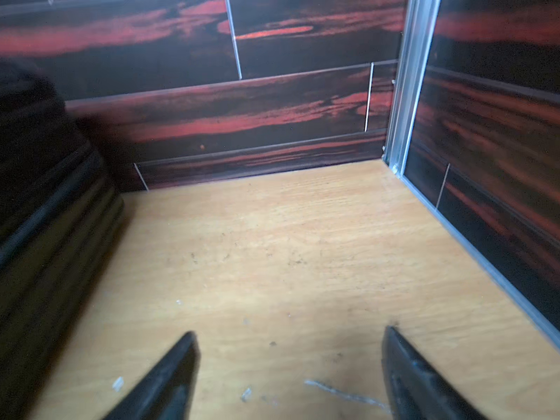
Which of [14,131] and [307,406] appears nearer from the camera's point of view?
[307,406]

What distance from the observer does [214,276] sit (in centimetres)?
28.1

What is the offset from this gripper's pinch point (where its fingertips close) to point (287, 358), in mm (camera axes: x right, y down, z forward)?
(6, 68, 107)

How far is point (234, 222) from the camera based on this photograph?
358mm

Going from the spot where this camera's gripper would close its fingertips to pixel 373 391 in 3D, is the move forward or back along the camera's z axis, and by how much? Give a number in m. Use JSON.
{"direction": "forward", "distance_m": 0.084}

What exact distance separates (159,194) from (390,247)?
1.315 feet

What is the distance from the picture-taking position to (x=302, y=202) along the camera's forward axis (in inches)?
15.29

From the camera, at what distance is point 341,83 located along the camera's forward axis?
415 millimetres

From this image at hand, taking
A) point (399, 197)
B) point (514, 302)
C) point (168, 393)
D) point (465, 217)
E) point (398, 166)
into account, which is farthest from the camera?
point (398, 166)

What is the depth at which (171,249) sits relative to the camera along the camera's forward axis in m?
0.324

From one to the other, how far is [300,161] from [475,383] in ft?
1.273

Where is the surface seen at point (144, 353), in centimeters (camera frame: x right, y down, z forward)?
(-12.5, 12.3, 21.6)

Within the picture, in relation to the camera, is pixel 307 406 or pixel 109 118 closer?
pixel 307 406

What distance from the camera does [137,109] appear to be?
40.5 cm

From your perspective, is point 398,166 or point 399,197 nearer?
point 399,197

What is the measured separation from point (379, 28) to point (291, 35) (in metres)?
0.145

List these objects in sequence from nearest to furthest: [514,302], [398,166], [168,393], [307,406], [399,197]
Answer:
1. [168,393]
2. [307,406]
3. [514,302]
4. [399,197]
5. [398,166]

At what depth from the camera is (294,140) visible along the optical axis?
460 mm

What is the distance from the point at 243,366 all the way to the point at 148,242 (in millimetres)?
224

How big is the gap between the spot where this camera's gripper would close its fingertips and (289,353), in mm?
129

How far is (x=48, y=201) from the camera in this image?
9.60 inches

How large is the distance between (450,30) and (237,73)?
0.310 metres

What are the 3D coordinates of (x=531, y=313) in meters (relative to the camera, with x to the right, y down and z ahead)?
(0.235, 0.090, 0.219)

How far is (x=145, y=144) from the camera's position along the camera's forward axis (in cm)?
43.7

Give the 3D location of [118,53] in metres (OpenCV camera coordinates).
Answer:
(-0.249, -0.225, 0.361)

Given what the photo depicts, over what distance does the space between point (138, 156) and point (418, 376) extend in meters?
0.511

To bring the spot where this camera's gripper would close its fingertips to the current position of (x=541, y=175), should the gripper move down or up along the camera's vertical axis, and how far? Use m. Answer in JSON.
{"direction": "up", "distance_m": 0.083}
